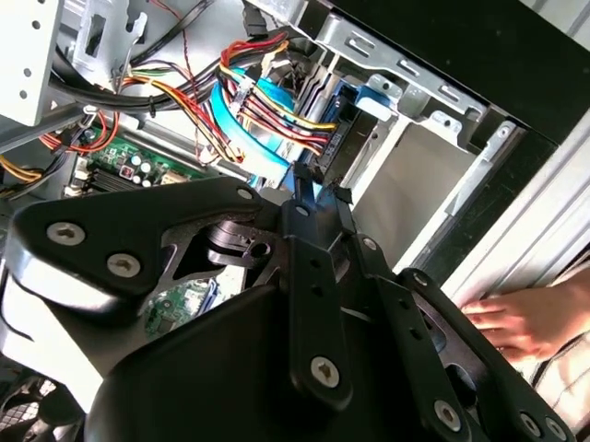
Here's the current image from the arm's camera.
As far as I can tell, point (342,213) is 13.9 cm from the camera.
The difference in camera distance, point (552,263) minus point (246,406), is 35.3 cm.
Of point (572,248) and point (509,56), the camera is farther from point (572,248).
The camera is separated from point (346,115) by 17.6 cm.
The actual distance between point (342,213) and point (552,263) is close to 39.4 cm.
Between point (474,180) and point (509,56), the distance is 5.7 cm.
The distance between the camera and point (474,180) comes out to 17.8 cm.
The actual distance between point (346,115) and point (246,406) is close to 14.5 cm.
